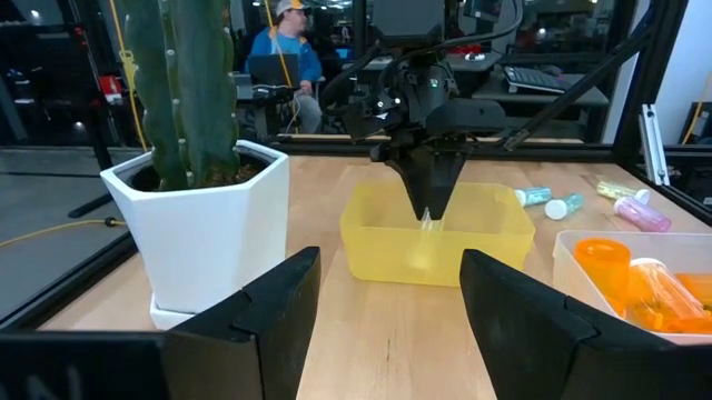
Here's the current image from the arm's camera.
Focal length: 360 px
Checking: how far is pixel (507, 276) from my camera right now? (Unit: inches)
3 inches
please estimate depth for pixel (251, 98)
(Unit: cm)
195 centimeters
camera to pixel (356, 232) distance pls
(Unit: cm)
35 centimeters
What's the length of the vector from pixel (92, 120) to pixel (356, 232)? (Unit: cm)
282 centimeters
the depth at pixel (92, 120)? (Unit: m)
2.43 meters
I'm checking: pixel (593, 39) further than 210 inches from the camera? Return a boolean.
False
